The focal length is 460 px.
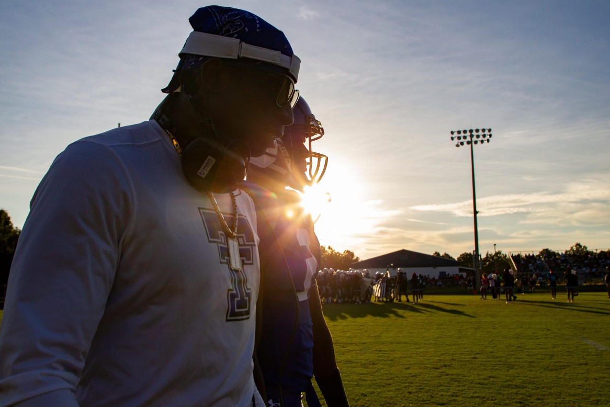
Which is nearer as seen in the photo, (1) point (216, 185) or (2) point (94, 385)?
(2) point (94, 385)

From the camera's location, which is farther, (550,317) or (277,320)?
(550,317)

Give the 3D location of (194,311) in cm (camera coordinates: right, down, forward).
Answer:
(-32, 31, 133)

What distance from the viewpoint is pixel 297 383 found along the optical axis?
265 cm

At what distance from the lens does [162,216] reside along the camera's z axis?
129 cm

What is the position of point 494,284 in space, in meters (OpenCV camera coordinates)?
(11.72, 5.01, 28.81)

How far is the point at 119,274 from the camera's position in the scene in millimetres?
1230

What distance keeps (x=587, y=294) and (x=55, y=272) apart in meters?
39.0

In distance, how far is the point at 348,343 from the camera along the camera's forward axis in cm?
1154

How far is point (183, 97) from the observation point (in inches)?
64.6

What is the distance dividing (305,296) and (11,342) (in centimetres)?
208

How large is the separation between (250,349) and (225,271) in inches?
14.0

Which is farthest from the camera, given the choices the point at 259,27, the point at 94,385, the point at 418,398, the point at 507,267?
the point at 507,267

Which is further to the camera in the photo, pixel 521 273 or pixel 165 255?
pixel 521 273

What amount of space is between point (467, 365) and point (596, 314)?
1239 centimetres

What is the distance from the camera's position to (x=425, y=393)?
681 centimetres

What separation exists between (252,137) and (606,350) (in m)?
11.3

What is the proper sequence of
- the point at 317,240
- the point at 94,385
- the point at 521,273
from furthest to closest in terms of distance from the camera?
the point at 521,273 → the point at 317,240 → the point at 94,385

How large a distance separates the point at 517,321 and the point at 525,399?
10.3 m

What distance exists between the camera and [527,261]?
5688 centimetres

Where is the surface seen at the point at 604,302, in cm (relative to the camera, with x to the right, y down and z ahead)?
(1558, 516, 2421)

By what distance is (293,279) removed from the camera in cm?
283

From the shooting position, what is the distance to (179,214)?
1344 mm
